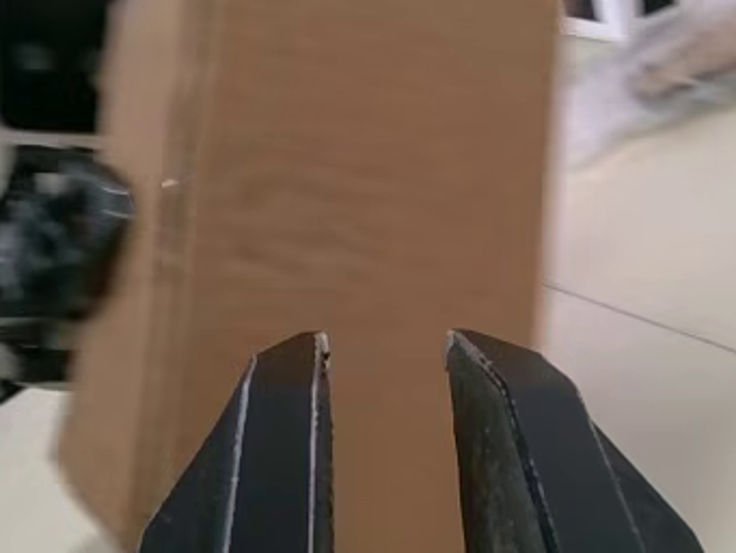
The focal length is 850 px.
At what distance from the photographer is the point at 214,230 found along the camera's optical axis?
13.2 centimetres

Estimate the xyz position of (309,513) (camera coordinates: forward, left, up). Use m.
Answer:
(0.063, 0.004, -0.018)

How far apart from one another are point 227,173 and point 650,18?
75.2 centimetres

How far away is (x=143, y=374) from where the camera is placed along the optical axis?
133 mm

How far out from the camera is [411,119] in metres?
0.144

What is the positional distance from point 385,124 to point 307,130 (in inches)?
0.54

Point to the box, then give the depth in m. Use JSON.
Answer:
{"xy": [357, 201], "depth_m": 0.140}

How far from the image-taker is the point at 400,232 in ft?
0.472

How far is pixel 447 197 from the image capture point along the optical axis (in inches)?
5.82

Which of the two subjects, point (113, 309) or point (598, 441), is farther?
point (113, 309)

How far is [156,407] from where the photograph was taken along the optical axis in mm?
132

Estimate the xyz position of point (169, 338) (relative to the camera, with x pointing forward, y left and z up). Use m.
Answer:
(0.131, 0.031, -0.010)

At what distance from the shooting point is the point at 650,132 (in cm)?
60.1

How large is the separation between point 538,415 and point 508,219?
3.30 inches

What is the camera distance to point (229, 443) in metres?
0.071

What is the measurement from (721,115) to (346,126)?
50.5cm

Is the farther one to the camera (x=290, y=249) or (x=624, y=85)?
(x=624, y=85)

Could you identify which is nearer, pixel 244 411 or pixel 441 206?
pixel 244 411
